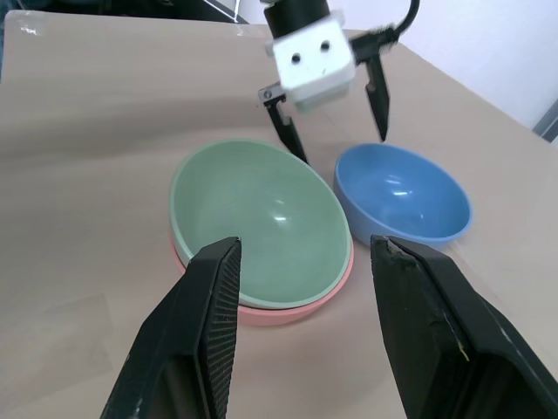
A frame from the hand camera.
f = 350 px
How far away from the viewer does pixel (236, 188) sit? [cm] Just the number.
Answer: 28.4
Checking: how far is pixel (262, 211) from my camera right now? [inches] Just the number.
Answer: 11.7
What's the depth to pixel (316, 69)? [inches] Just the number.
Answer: 8.3
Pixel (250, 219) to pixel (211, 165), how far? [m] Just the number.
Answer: 0.060
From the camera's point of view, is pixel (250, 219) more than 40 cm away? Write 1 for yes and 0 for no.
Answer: 0
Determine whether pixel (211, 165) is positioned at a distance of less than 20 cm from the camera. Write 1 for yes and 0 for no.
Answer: 0
